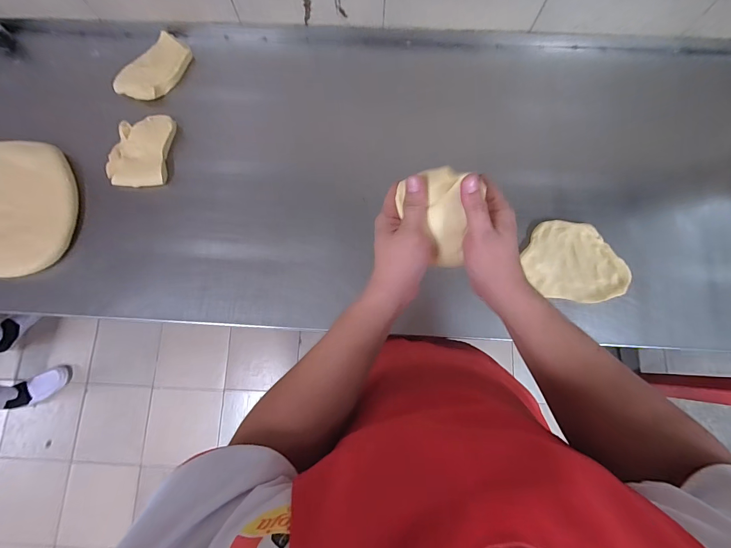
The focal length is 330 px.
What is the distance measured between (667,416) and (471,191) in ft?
0.862

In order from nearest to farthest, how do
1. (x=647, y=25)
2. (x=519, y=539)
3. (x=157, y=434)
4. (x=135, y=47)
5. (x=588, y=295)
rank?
(x=519, y=539) < (x=588, y=295) < (x=647, y=25) < (x=135, y=47) < (x=157, y=434)

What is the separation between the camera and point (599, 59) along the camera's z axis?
0.678 m

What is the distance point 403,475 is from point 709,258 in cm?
76.7

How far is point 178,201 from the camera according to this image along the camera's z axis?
645 mm

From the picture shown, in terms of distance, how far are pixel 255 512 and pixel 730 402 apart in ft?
4.766

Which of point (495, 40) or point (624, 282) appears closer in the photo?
point (624, 282)

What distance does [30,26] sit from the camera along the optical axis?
74.5 cm

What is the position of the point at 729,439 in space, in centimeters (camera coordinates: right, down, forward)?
(160.0, 72.7, 144.8)

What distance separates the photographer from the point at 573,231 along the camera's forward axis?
1.978 feet

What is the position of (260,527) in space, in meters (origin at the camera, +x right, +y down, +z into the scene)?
(-0.060, 0.146, 0.190)

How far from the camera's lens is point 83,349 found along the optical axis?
142.4 centimetres

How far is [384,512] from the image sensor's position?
0.585 feet

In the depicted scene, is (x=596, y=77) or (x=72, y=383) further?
(x=72, y=383)

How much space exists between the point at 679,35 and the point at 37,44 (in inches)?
55.41

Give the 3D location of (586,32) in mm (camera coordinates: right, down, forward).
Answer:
(458, -500, 683)

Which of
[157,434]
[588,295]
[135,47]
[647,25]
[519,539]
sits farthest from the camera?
[157,434]

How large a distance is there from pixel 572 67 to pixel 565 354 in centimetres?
66.6

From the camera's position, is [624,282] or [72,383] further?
[72,383]

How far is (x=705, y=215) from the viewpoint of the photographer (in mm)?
630

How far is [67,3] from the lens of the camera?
0.677 meters

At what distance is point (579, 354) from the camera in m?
0.318

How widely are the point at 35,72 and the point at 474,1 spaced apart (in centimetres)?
101.9
